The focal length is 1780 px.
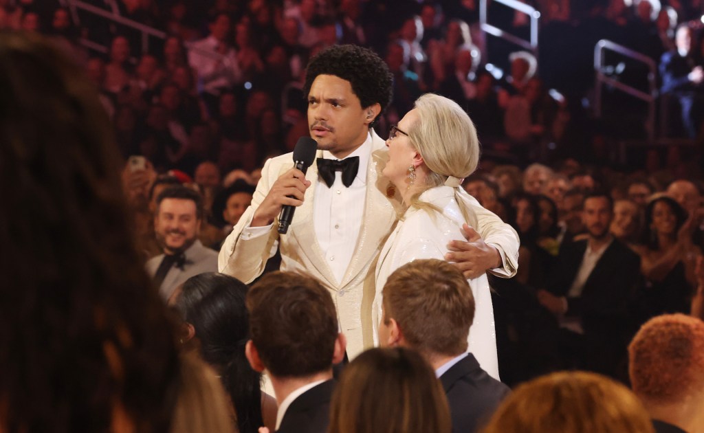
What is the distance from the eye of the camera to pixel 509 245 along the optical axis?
5.37 meters

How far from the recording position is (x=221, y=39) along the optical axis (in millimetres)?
15930

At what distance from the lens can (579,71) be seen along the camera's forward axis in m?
18.2

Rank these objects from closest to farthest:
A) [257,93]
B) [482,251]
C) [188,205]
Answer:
[482,251]
[188,205]
[257,93]

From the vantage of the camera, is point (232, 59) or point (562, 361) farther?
point (232, 59)

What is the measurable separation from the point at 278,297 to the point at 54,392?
193 cm

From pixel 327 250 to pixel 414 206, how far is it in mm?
559

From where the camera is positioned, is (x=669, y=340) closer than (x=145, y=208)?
Yes

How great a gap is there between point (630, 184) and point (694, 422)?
9653 millimetres

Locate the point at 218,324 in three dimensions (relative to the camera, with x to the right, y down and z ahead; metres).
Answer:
(-0.34, 0.27, 4.49)

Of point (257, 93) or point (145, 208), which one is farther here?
point (257, 93)

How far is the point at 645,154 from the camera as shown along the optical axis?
663 inches

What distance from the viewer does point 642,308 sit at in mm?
9273

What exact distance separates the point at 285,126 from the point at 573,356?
6.75m

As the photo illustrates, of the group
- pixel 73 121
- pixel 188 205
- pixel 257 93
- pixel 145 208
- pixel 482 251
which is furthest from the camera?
pixel 257 93

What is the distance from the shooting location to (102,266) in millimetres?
1583

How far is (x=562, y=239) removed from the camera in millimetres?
10312

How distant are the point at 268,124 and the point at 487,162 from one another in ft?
6.06

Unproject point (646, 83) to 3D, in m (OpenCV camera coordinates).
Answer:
(2.99, -1.35, 18.03)

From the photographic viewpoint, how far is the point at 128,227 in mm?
1630

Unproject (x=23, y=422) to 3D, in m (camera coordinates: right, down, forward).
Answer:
(-0.30, 0.19, 1.60)

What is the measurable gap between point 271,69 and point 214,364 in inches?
445

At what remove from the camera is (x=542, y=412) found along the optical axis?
2.15 metres
